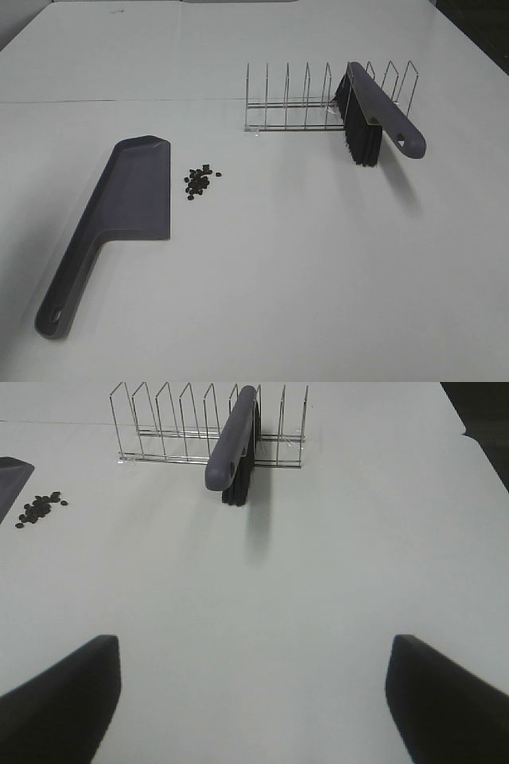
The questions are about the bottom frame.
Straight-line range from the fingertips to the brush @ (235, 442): 0.380 meters.
